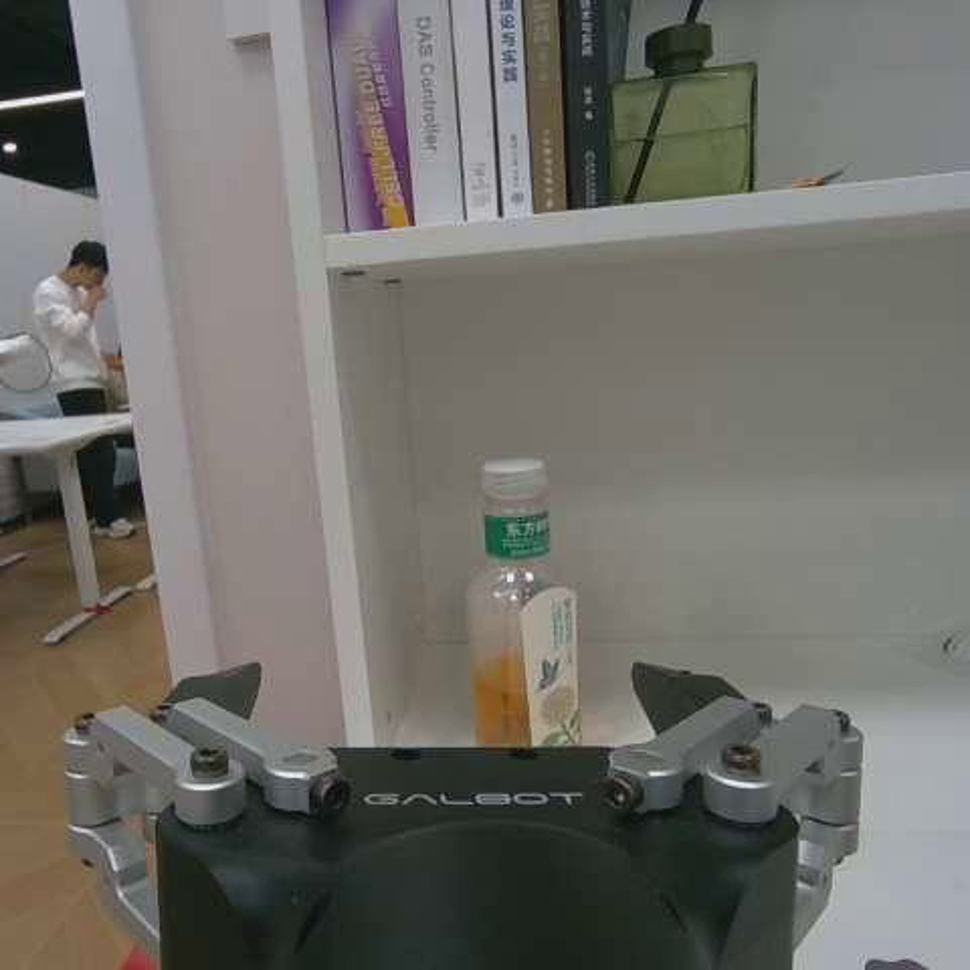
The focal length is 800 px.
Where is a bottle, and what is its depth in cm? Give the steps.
Pixel: (518, 615)
Edges: (467, 605), (571, 600)
Span in pixels = √((571 − 467)² + (605 − 600)²) = 104 px
Actual span ≈ 6.6 cm
Depth = focal length × actual span / span in pixels = 800 × 6.6 / 104 = 50.8 cm
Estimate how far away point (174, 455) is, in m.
0.746
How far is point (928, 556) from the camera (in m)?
0.652
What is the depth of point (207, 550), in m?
0.770
